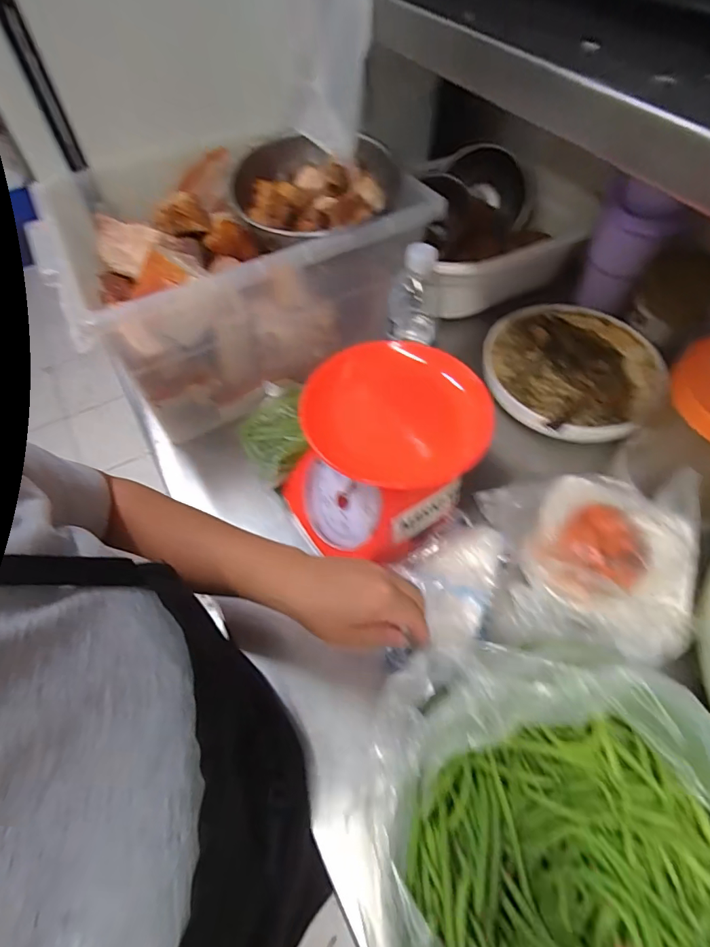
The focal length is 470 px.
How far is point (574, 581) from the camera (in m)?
0.424
